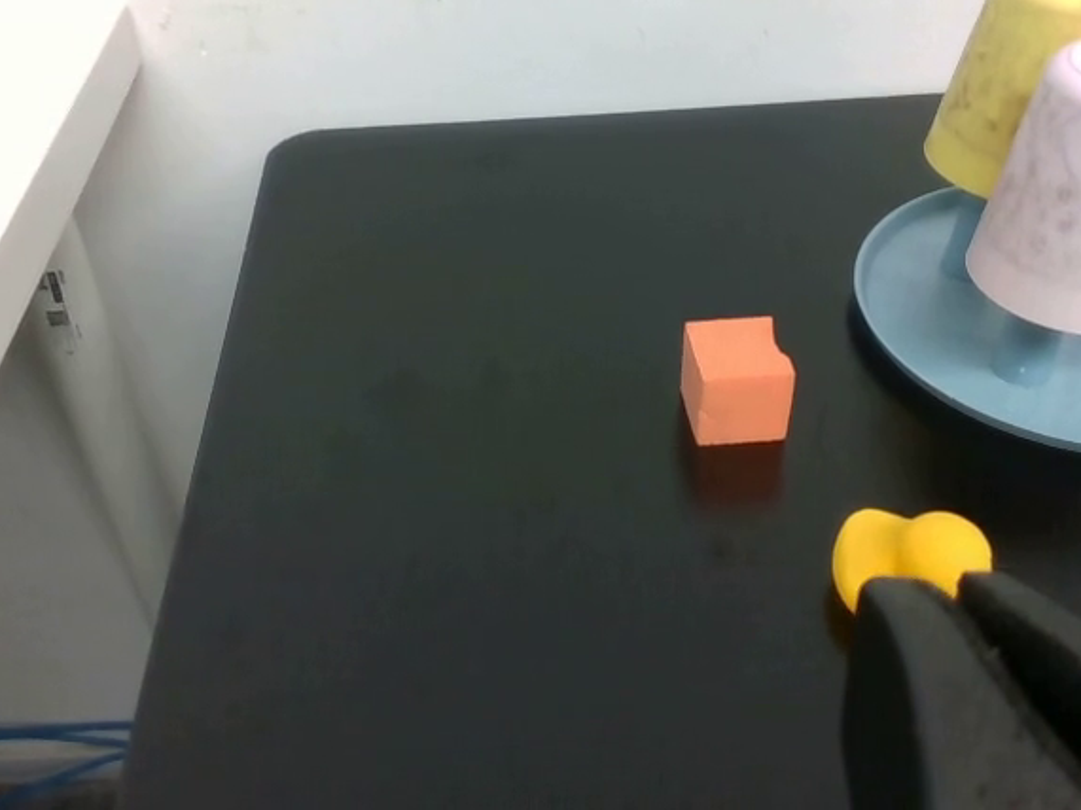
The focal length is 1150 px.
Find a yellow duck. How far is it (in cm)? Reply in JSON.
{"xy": [938, 545], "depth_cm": 39.5}
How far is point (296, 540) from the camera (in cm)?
45.3
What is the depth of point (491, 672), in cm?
40.2
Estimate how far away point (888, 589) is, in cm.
11.0
